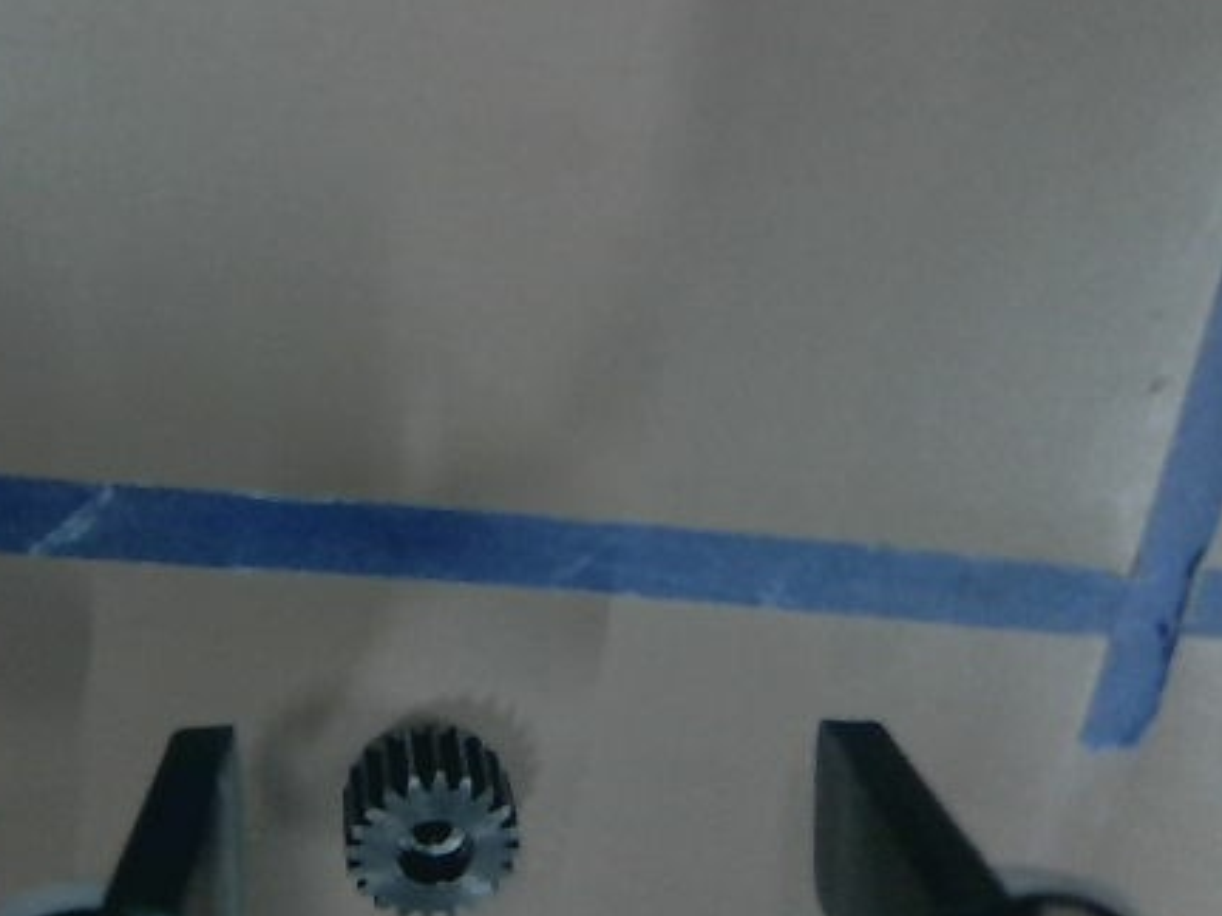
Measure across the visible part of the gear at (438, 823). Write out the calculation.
Actual size ≈ 2.1 cm
Edge pixels: (344, 823), (514, 823)
Size in pixels = 514 − 344 = 170 px
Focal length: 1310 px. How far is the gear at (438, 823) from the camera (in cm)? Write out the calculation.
Distance from the camera = focal length × actual size ÷ size in pixels = 1310 × 2.1 ÷ 170 = 16.2 cm
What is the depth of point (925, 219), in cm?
15.4
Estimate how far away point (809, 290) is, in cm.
15.5
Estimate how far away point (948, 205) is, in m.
0.154
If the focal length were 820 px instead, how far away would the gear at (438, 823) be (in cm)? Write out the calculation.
Distance from the camera = focal length × actual size ÷ size in pixels = 820 × 2.1 ÷ 170 = 10.1 cm
